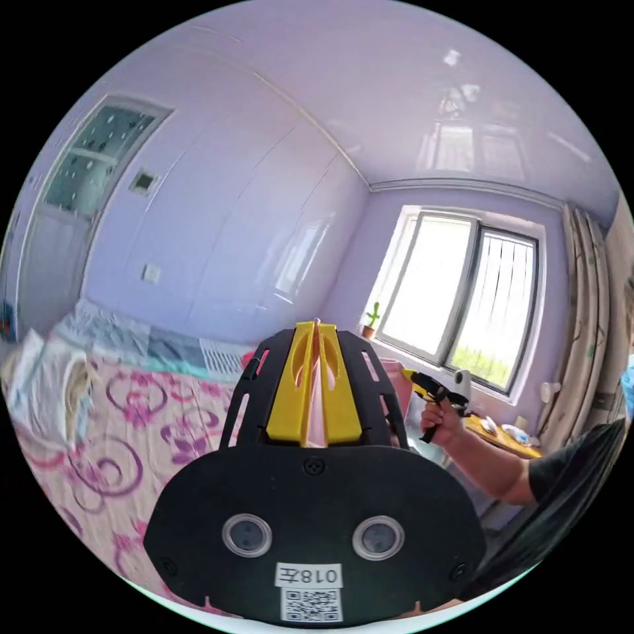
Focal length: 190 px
which nearer pixel (386, 324) vs pixel (216, 181): Pixel (216, 181)
camera-to-small potted plant at (372, 321) distance: 2.05 m
pixel (270, 176) distance from viewpoint: 1.39 m
pixel (228, 170) camera distance: 1.14 m
sensor-to-pixel (189, 282) distance: 1.29 m
more distant of pixel (326, 302) / pixel (240, 317): Pixel (326, 302)
